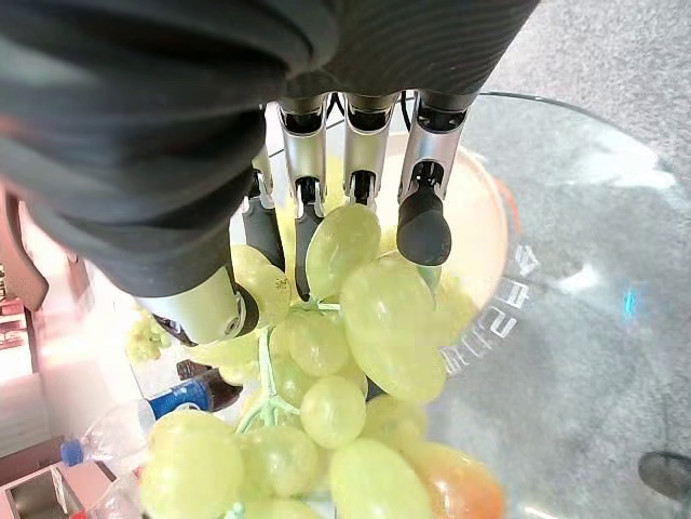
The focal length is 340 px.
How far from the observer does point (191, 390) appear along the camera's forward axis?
48.3cm

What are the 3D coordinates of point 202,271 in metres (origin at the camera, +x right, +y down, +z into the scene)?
(-0.027, -0.001, 0.072)

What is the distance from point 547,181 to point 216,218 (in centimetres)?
67.2

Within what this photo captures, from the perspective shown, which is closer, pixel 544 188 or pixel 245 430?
pixel 245 430

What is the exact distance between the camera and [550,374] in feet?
2.016

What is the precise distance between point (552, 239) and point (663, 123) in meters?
0.213

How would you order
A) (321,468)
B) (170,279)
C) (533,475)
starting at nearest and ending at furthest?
(170,279) → (321,468) → (533,475)

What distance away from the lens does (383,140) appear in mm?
129

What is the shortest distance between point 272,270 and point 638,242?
0.639 meters

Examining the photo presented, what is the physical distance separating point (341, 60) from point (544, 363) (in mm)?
700

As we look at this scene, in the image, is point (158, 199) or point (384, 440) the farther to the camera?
point (384, 440)

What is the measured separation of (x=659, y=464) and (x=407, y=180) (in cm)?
70.2

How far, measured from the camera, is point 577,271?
0.574 metres

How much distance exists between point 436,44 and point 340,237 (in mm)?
62

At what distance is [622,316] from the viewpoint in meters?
0.544

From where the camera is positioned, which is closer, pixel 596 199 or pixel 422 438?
pixel 422 438

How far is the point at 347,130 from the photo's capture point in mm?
128

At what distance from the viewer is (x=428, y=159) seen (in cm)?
11.7

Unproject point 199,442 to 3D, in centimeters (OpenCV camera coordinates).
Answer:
(-3.4, 4.4, 9.1)

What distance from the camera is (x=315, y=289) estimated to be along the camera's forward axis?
12.1 cm

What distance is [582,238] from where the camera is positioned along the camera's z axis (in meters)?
0.564

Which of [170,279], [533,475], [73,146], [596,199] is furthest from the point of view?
[533,475]

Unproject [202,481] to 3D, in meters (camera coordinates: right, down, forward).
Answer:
(-0.031, 0.051, 0.086)
